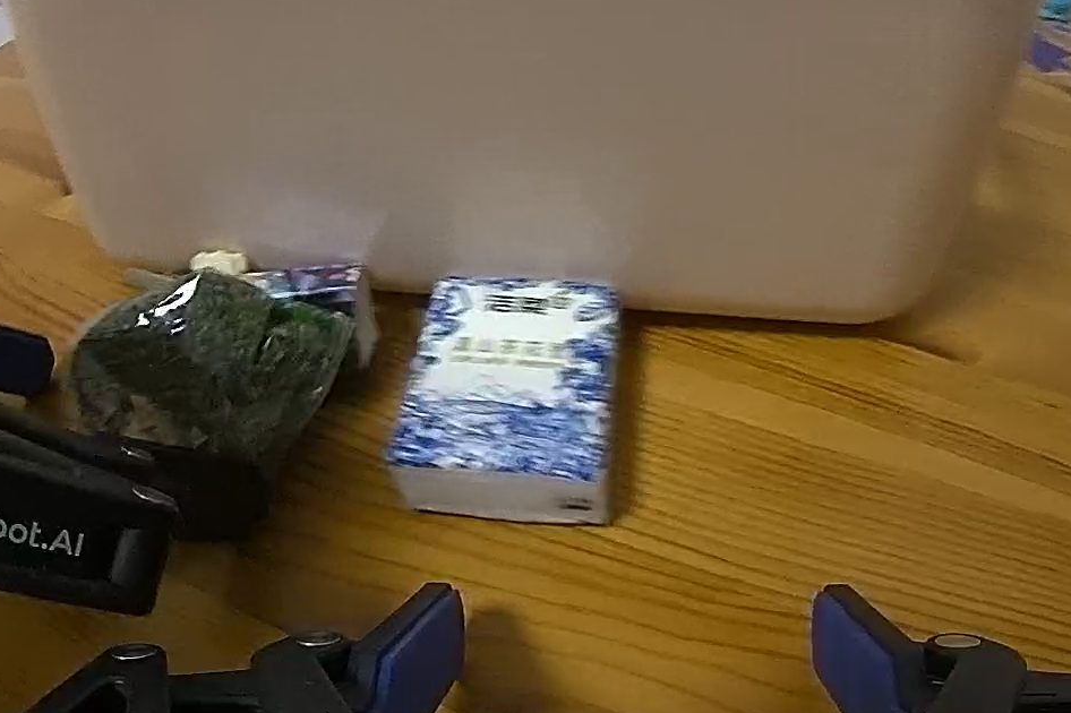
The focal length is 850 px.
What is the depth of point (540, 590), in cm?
17.8
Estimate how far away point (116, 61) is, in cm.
16.9
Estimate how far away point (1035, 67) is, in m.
0.418
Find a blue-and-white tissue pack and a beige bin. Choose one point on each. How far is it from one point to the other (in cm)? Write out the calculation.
Blue-and-white tissue pack: at (500, 431), depth ≈ 18.0 cm
Beige bin: at (684, 58), depth ≈ 16.8 cm
Offset in the image plane ≈ 8.8 cm
Depth offset = 18.0 - 16.8 = 1.2 cm
Straight-line distance = √(offset in the image plane² + depth offset²) = √(8.8² + 1.2²) = 8.9 cm
